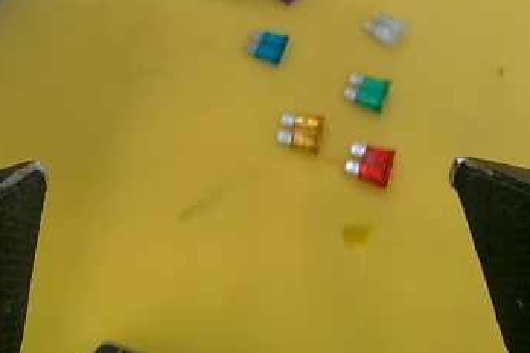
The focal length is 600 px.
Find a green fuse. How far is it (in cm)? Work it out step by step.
Pixel: (369, 93)
Edge pixels: (350, 85), (386, 97)
Size in pixels = sqrt((386 - 350)**2 + (97 - 85)**2) = 38 px
Physical size ~ 1.8 cm
Distance = focal length * physical size / size in pixels = 600 * 1.8 / 38 = 28.4 cm
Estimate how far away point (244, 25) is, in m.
0.311
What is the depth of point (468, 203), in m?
0.100
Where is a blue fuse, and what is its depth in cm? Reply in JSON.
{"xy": [267, 44], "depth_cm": 30.1}
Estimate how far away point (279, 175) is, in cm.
25.6
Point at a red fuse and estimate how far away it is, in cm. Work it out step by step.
Pixel: (369, 163)
Edge pixels: (353, 156), (390, 168)
Size in pixels = sqrt((390 - 353)**2 + (168 - 156)**2) = 39 px
Physical size ~ 1.7 cm
Distance = focal length * physical size / size in pixels = 600 * 1.7 / 39 = 26.2 cm
